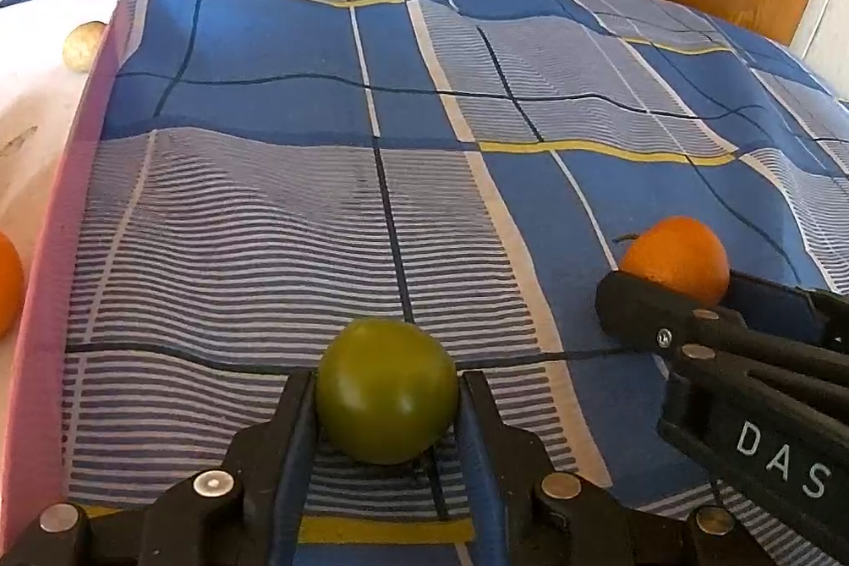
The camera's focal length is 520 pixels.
Suppose the orange at column 676, row 256 gets packed so it sits right over the green round fruit at column 386, row 404. In the photo, does the orange at column 676, row 256 move right or left?
Answer:
left
Does nudging the green round fruit at column 386, row 404 toward the right edge of the picture mean closing in on the orange at column 676, row 256 sideways?
Answer:
yes
With a gradient filter shading the upper part of the frame, which of the orange at column 676, row 256 or the green round fruit at column 386, row 404 receives heavier shading?
Answer:
the orange
Working up from the photo's lower edge, would the green round fruit at column 386, row 404 be met sooner than the orange at column 676, row 256?
Answer:
yes
